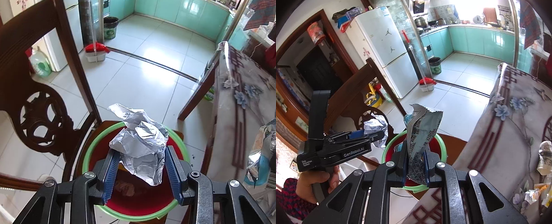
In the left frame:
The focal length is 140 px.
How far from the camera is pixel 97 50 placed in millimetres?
1284

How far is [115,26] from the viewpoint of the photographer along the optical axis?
1.48m

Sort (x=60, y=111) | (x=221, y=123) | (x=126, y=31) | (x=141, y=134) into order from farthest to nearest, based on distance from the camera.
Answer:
(x=126, y=31), (x=60, y=111), (x=221, y=123), (x=141, y=134)

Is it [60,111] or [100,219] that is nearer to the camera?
[60,111]

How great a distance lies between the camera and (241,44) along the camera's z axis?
841 millimetres

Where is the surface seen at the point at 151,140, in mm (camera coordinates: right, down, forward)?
(10, 21, 99)

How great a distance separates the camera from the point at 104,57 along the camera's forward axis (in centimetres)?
137.2

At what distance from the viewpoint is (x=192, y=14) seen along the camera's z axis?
5.969 feet

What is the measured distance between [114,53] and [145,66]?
0.41 meters

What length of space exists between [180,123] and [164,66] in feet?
2.25

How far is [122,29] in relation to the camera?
1806 mm

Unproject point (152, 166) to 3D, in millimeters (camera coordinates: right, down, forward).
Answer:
(11, 43, 102)

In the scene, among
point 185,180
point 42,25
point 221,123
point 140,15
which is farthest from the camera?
point 140,15

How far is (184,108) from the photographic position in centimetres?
103.7

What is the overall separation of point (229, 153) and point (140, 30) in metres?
2.08

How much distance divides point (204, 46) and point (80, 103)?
2008 mm

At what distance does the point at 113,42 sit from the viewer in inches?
62.53

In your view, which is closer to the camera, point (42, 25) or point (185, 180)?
point (185, 180)

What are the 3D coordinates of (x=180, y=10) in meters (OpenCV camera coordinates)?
(0.730, -1.785, 1.854)

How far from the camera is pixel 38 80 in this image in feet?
3.88

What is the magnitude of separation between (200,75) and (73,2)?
158.2cm

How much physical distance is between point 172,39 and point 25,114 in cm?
205.4

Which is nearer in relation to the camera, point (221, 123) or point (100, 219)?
point (221, 123)
